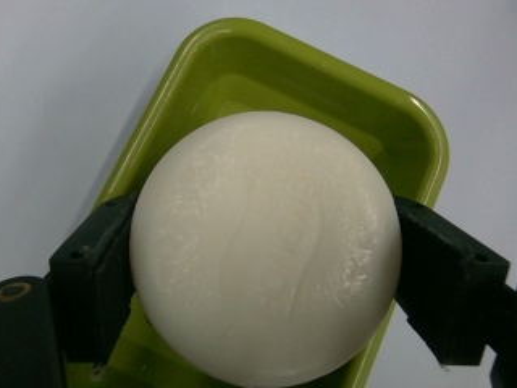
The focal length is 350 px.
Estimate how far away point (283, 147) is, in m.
0.077
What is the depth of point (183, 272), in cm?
7.3
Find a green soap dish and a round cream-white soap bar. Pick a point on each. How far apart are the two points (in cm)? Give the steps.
Green soap dish: at (243, 68), depth: about 13.1 cm
Round cream-white soap bar: at (267, 238), depth: about 7.3 cm
Offset in the image plane: about 5.6 cm
Depth offset = 13.1 - 7.3 = 5.8 cm
Straight-line distance = sqrt(offset in the image plane^2 + depth offset^2) = sqrt(5.6^2 + 5.8^2) = 8.1 cm
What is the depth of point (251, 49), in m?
0.124
